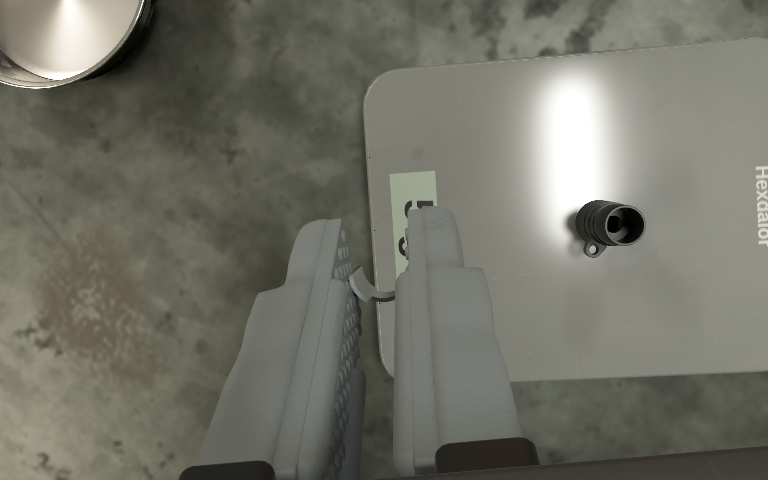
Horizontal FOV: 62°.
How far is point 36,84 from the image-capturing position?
32.9 cm

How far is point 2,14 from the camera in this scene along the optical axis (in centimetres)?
35.5

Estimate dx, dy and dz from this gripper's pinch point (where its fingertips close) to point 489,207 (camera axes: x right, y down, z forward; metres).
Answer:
(0.055, -0.023, 0.180)

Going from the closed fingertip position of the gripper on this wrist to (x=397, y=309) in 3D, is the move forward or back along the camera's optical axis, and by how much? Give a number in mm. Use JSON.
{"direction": "back", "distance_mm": 40}

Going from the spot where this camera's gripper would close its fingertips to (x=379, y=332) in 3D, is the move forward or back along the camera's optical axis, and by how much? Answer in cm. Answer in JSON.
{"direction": "forward", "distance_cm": 18.9}

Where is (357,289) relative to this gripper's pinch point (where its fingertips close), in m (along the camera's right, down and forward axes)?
(-0.006, 0.005, -0.009)

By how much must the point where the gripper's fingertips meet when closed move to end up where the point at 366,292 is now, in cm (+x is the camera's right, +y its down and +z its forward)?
(-0.4, 0.6, -0.4)

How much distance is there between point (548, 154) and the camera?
33.0cm

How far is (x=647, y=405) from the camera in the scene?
13.79 inches

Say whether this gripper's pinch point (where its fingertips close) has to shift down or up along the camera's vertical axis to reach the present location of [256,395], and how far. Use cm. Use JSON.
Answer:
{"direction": "down", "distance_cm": 1.7}

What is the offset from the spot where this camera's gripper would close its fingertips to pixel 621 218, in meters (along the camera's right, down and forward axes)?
(0.112, -0.016, 0.147)

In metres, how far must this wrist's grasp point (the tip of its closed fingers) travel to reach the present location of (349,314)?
0.018

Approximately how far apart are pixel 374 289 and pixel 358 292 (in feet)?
0.051

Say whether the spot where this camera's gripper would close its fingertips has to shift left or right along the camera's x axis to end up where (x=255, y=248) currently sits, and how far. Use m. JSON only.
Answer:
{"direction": "left", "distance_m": 0.073}

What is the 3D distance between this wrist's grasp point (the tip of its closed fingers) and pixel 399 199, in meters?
0.186

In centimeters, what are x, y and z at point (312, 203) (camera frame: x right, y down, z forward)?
(-4.0, -2.1, 35.9)

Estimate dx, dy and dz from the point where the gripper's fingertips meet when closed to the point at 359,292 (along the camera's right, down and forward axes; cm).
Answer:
(-0.5, 0.6, -0.9)

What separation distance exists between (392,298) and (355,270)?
11 millimetres

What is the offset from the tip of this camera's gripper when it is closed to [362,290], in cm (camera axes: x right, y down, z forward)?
(-0.5, 0.6, -0.5)
